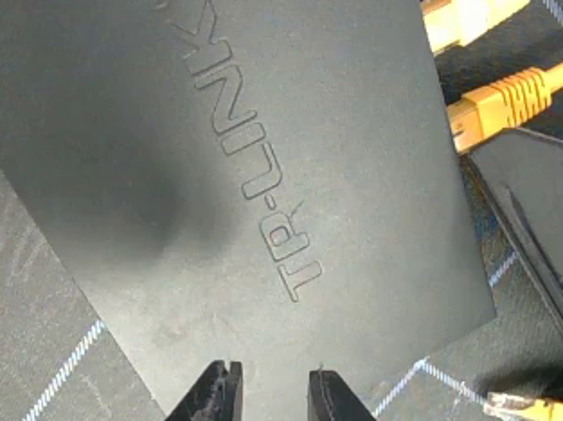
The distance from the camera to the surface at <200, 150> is 162mm.
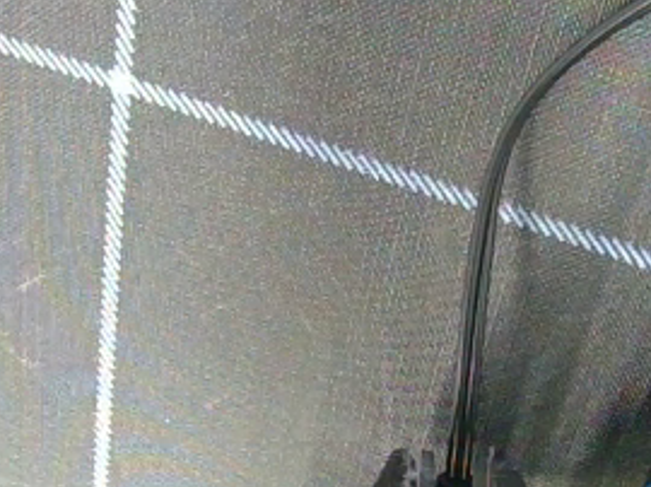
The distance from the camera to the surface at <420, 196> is 140mm.
